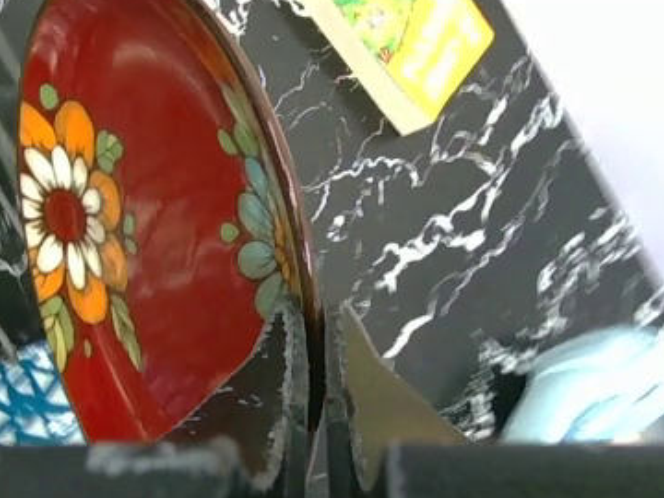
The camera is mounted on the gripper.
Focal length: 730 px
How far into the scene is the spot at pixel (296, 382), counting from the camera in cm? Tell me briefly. Approximately 9.8 centimeters.
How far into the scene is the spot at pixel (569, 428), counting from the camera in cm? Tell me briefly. Approximately 49.4 centimeters.
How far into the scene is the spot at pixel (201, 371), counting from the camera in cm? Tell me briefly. Approximately 19.9 centimeters.
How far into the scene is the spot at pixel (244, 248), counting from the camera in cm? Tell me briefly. Approximately 17.7 centimeters.
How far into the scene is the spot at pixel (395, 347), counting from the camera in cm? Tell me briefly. Approximately 49.6 centimeters.
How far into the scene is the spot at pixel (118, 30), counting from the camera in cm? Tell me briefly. Approximately 19.0 centimeters.
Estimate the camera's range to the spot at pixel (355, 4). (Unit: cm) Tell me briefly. Depth: 48.6 centimeters.
